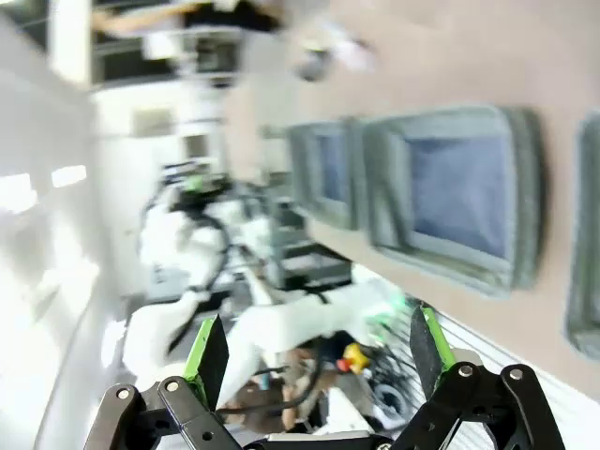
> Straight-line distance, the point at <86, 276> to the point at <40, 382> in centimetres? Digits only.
184.5
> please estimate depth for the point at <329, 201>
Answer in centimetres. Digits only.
85.4
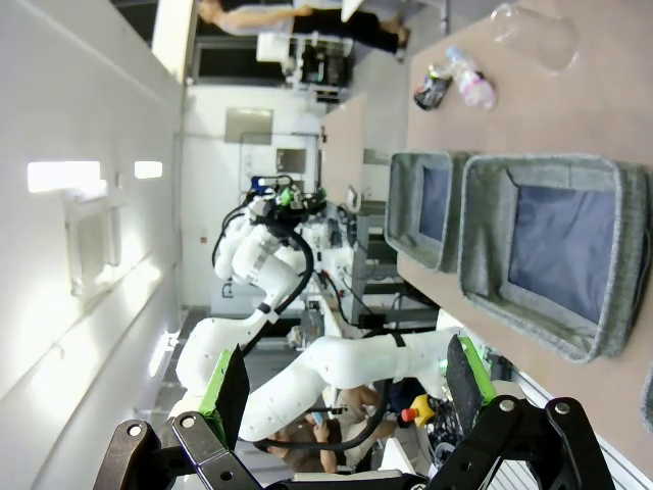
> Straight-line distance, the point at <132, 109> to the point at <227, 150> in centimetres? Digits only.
225.0
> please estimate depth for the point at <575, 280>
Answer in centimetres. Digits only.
40.7
